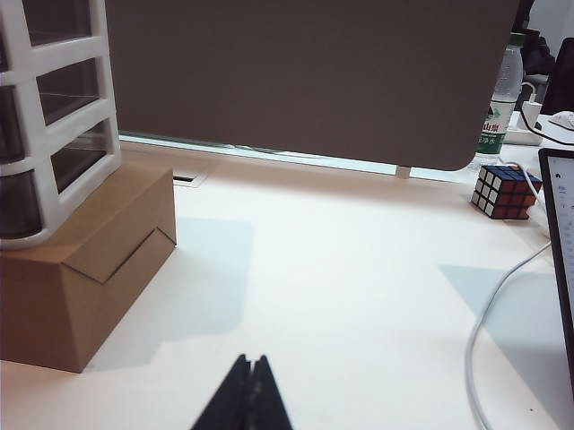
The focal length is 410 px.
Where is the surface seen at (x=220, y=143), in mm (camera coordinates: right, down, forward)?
(-126, -123, 716)

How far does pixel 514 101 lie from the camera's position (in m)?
0.76

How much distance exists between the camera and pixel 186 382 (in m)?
0.28

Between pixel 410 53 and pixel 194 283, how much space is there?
44.6 centimetres

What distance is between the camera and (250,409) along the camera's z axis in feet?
0.28

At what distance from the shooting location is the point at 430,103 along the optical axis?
2.031 ft

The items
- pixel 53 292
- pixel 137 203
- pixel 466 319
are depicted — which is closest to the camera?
pixel 53 292

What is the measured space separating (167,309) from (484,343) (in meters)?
0.27

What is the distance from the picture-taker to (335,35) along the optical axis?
58.8cm

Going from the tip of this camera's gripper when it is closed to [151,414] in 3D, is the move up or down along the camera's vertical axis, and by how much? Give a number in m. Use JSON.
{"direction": "down", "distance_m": 0.090}

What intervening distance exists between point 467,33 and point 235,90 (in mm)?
347

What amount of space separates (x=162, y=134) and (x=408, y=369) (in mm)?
565

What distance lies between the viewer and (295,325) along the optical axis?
1.123ft

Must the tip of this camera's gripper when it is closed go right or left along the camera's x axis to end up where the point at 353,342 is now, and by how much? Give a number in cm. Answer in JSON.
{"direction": "right", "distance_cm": 5.9}

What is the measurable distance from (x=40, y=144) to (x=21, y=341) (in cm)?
13.5

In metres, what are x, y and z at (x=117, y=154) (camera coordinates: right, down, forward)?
(-0.161, -0.054, 0.376)

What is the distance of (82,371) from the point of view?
284 millimetres

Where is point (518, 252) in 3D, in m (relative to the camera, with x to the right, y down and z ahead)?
(0.269, 0.046, 0.487)

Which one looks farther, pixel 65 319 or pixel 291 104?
pixel 291 104

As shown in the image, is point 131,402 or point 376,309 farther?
point 376,309

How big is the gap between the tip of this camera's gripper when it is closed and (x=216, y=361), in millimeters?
222

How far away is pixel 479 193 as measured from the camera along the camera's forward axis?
597 mm

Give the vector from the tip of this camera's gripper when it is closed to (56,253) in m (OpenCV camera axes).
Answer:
(-0.136, -0.013, 0.157)

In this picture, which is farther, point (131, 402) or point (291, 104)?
point (291, 104)

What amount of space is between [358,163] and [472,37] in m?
0.25

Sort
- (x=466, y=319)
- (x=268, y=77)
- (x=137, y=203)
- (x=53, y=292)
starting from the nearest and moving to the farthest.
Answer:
(x=53, y=292) < (x=137, y=203) < (x=466, y=319) < (x=268, y=77)

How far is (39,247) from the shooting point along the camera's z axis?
256 mm
